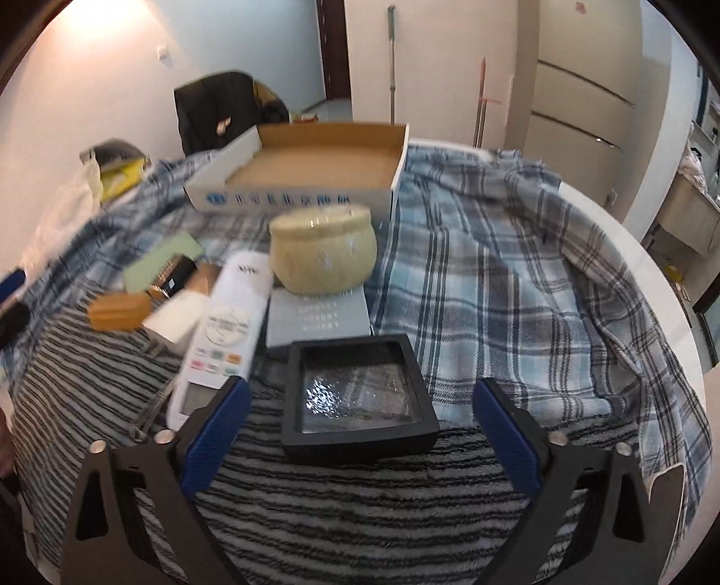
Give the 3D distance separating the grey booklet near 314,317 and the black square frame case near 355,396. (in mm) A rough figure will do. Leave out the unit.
54

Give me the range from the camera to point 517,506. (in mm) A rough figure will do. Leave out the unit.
80

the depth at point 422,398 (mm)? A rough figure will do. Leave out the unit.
121

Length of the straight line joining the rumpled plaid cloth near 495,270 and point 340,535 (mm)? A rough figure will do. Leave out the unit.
199

